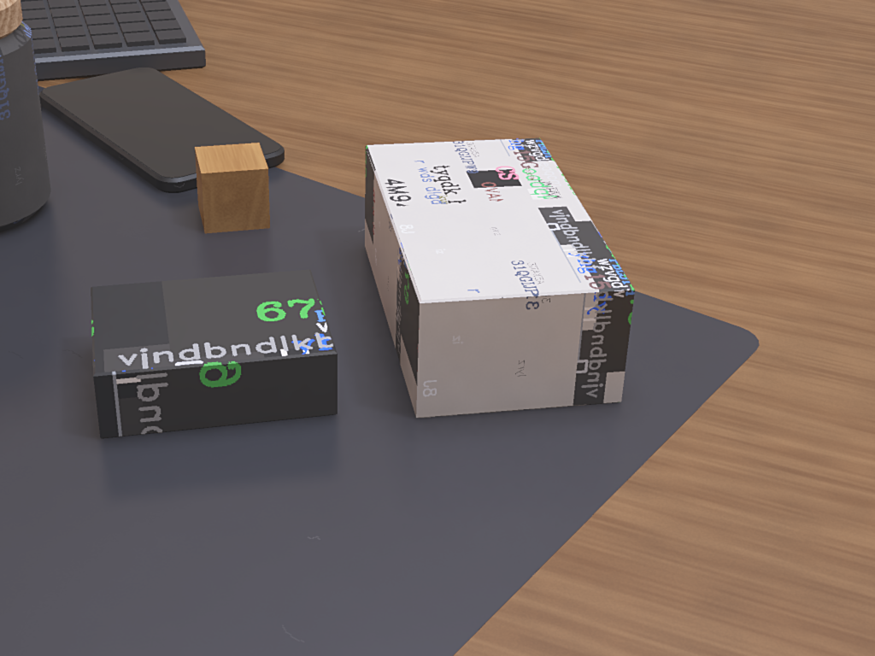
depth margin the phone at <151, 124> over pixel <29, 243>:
103 mm.
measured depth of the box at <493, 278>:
504 mm.
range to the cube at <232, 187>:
631 mm.
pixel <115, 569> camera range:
436 mm.
